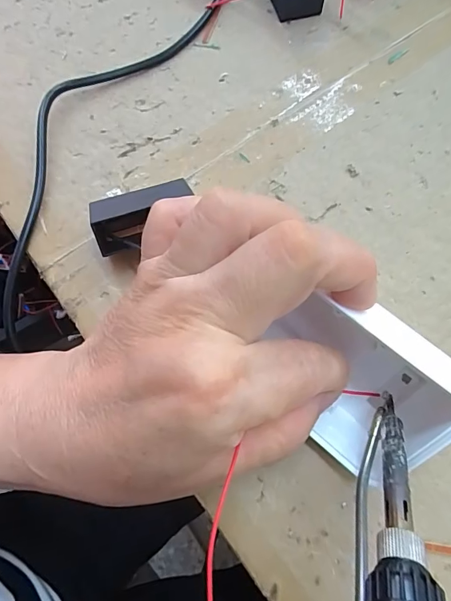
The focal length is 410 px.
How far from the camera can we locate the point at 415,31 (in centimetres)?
25.9

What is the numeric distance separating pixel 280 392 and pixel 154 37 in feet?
0.799

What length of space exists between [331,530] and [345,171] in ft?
0.577

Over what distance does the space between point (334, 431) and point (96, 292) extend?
12.6 cm

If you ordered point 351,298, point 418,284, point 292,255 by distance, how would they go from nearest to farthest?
point 292,255 → point 351,298 → point 418,284

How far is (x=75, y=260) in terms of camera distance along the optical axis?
0.670 feet

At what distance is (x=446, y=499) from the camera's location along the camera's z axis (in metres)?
0.167

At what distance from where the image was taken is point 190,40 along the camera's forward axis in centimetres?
25.7

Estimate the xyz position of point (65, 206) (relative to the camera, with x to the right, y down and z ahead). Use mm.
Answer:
(-85, -50, 216)

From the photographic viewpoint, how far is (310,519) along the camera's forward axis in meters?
0.165

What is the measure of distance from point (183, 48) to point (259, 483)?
0.253 m

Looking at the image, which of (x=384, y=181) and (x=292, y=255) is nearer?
(x=292, y=255)

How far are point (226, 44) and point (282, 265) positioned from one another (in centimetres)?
21.1

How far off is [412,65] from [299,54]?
7.0cm

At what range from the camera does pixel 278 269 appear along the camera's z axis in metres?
0.111

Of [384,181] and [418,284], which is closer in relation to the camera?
[418,284]

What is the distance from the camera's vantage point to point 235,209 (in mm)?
118

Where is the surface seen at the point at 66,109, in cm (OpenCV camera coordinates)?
(-9.2, -11.0, 23.6)

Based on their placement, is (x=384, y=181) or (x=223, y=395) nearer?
(x=223, y=395)

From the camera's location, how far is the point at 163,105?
9.42 inches

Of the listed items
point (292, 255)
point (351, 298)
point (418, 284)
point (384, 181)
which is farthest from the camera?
point (384, 181)

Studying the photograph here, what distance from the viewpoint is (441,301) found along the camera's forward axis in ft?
0.647

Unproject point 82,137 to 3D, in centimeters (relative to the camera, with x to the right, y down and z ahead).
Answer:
(-8.1, -9.1, 22.9)
